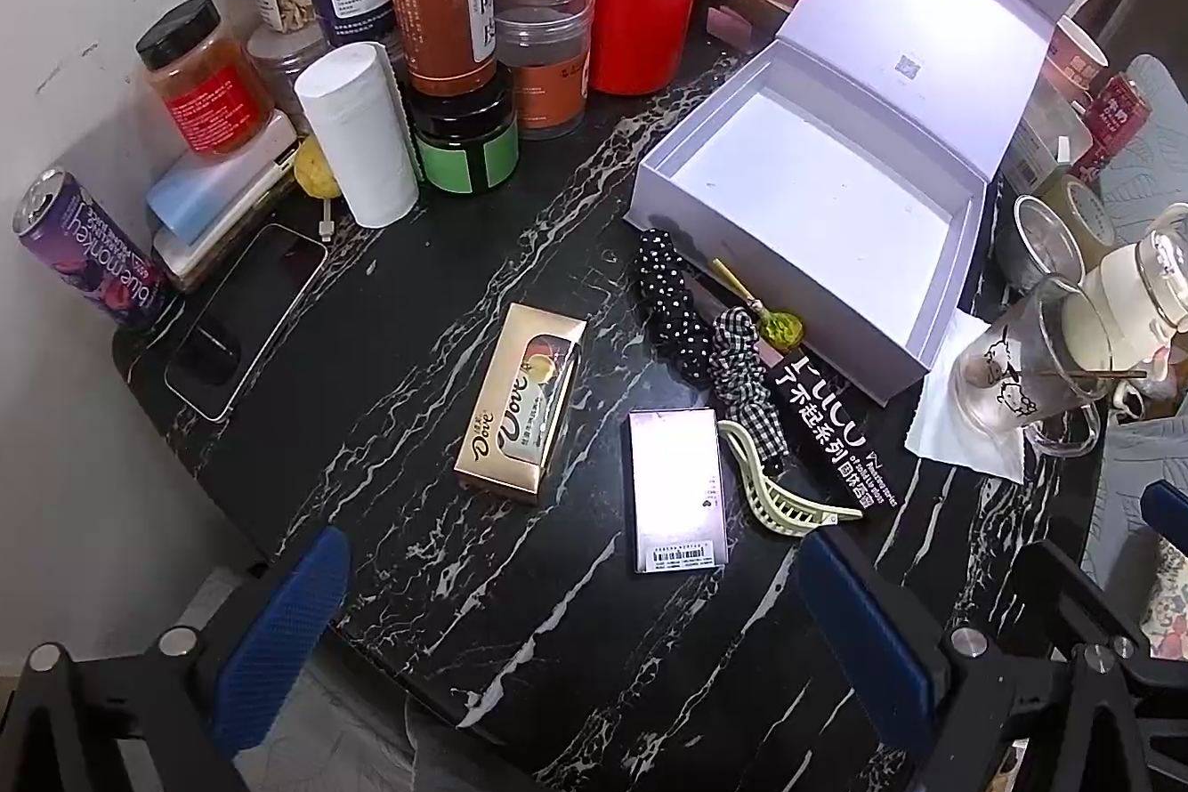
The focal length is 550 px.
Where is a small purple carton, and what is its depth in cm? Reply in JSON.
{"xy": [677, 490], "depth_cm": 28.8}
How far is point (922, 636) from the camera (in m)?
0.064
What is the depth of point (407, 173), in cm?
34.6
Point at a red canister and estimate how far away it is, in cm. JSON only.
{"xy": [642, 10], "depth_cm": 33.9}
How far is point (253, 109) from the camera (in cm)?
29.6
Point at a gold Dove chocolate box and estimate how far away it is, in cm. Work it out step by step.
Pixel: (521, 415)
Edges: (495, 487), (549, 311)
Size in the image = √((549 - 495)² + (487 - 311)²) = 184 px
Physical size ≈ 9.9 cm
Distance = focal length × physical size / size in the image = 550 × 9.9 / 184 = 29.6 cm
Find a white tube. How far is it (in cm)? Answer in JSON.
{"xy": [357, 134], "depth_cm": 28.4}
